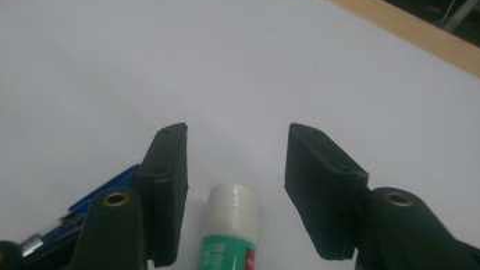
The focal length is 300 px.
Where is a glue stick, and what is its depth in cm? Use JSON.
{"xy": [230, 228], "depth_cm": 13.3}
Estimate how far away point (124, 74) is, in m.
0.216
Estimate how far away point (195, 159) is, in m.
0.181
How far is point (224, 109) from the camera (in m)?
0.207
